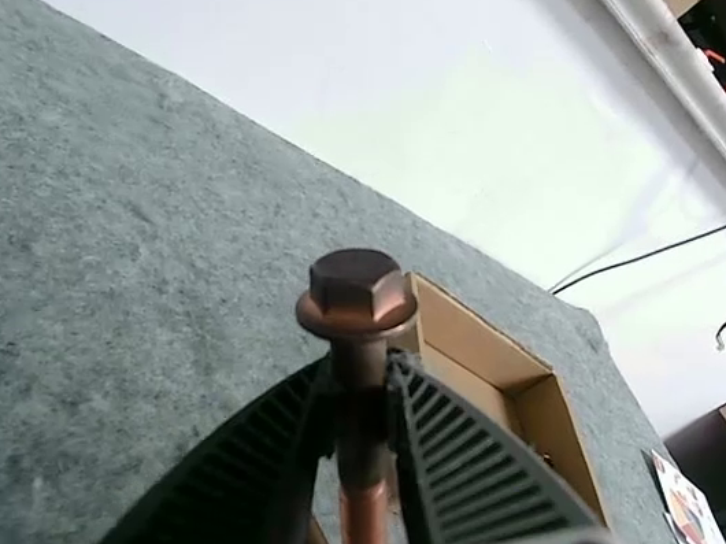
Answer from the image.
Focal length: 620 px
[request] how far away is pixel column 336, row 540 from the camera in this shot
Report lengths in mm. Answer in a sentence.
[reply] The depth of pixel column 336, row 540 is 265 millimeters.
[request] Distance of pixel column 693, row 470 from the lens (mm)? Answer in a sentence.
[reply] Along the camera's viewing axis, pixel column 693, row 470 is 1114 millimeters out.
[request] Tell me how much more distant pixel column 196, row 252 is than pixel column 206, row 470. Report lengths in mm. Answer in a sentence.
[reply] The offset in depth of pixel column 196, row 252 relative to pixel column 206, row 470 is 234 millimeters.
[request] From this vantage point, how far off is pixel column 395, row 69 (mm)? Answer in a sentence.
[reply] Seen from the camera, pixel column 395, row 69 lies at a depth of 491 millimeters.
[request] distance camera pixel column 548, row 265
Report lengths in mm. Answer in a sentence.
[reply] From the viewpoint of this photo, pixel column 548, row 265 is 727 millimeters away.
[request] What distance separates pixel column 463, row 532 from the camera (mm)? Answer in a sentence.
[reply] The z-distance from the camera to pixel column 463, row 532 is 80 millimeters.
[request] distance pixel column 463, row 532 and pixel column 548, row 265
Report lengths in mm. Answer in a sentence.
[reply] Taking depth into account, pixel column 463, row 532 and pixel column 548, row 265 are 680 millimeters apart.
